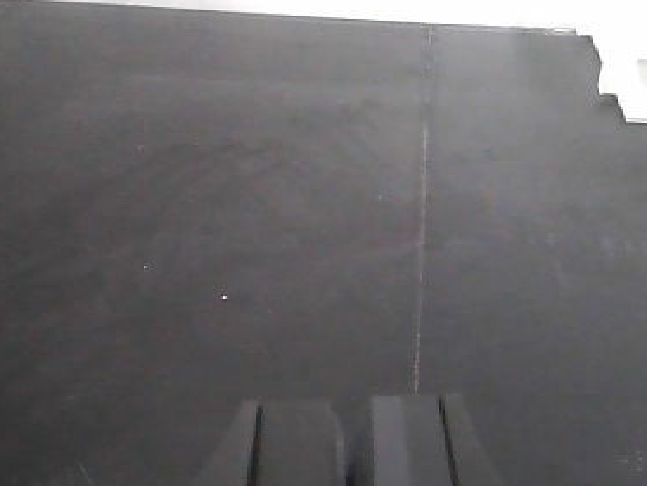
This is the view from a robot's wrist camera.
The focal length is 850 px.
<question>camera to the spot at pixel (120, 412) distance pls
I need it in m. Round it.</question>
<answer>Approximately 0.34 m.</answer>
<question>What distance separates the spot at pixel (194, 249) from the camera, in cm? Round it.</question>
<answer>44 cm, roughly.</answer>
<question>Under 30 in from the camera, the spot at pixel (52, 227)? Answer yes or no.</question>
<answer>Yes</answer>
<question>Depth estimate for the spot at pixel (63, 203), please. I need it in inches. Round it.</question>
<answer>About 19 in from the camera.</answer>
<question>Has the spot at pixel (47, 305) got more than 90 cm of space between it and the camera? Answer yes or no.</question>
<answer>No</answer>
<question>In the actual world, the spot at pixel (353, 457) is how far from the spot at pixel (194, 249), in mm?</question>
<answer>Looks like 348 mm.</answer>
